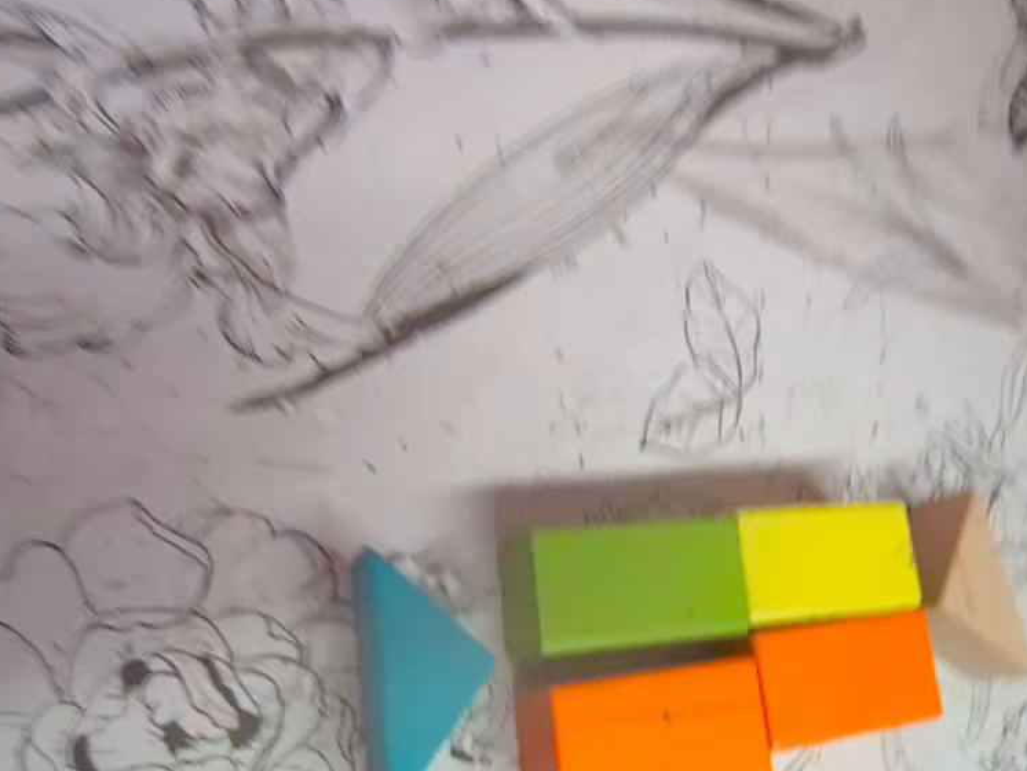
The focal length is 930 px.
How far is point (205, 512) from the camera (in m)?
0.235
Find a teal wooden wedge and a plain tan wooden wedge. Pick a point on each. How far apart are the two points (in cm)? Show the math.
Teal wooden wedge: pixel (416, 679), depth ≈ 21.7 cm
Plain tan wooden wedge: pixel (973, 594), depth ≈ 28.1 cm
Difference across the image ≈ 15.8 cm
Depth difference = 28.1 - 21.7 = 6.4 cm
Distance = √(difference across the image² + depth difference²) = √(15.8² + 6.4²) = 17.0 cm
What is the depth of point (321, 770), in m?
0.231
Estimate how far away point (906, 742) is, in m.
0.295
